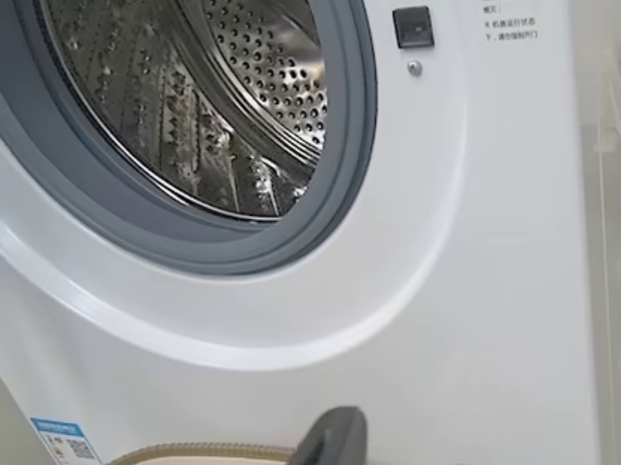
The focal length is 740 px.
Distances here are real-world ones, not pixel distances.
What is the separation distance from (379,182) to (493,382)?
0.158 meters

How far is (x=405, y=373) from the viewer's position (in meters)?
0.537

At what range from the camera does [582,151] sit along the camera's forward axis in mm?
398

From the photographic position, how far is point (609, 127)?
45.3 centimetres

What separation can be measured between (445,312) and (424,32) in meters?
0.180

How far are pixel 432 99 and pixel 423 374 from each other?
0.202m

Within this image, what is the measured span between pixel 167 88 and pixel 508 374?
16.71 inches

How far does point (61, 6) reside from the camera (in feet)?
2.117

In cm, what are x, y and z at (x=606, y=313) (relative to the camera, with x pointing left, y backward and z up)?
(-19.7, -47.5, -5.3)

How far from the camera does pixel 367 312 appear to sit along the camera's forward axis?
1.780ft

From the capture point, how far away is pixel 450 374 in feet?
1.699

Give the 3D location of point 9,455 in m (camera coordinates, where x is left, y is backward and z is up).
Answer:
(0.356, -0.977, -0.271)

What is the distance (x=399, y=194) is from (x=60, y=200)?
0.289 meters

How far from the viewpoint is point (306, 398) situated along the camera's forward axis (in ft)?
1.963

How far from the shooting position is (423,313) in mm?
502

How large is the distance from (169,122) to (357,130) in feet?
0.950

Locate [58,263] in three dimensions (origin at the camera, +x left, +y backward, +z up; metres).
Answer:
(0.200, -0.671, -0.027)

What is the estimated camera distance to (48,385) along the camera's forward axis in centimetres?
75.3
